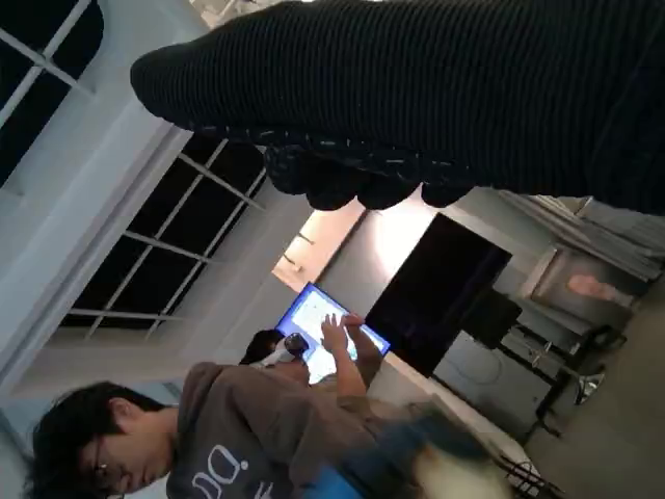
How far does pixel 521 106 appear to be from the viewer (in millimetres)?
60

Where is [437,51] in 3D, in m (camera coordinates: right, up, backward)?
(0.016, 0.030, -0.064)

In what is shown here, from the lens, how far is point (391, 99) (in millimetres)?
67

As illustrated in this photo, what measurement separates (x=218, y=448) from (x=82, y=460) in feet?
0.69

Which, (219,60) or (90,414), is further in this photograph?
(90,414)

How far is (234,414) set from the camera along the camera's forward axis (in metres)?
0.72

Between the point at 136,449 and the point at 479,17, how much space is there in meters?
0.82

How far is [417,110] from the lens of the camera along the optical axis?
0.07 m

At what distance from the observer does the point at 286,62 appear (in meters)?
0.07

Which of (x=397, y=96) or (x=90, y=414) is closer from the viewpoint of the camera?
(x=397, y=96)

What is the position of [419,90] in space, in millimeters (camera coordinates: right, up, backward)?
(14, 25, -65)

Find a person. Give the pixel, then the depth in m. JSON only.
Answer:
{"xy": [197, 438], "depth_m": 0.726}

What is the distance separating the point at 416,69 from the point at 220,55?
1.51 inches

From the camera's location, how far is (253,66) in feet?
0.25

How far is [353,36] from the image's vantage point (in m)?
0.07

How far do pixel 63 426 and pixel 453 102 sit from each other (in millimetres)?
823

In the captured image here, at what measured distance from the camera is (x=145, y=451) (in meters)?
0.71
